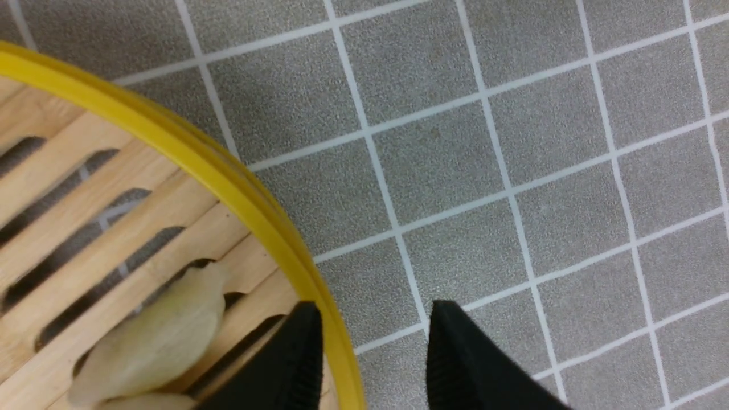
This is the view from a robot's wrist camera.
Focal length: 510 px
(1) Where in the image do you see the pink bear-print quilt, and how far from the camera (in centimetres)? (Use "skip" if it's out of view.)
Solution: skip
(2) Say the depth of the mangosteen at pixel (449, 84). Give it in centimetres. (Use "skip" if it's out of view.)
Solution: skip
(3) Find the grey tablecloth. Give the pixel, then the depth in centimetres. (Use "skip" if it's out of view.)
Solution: (455, 171), 18.8 cm
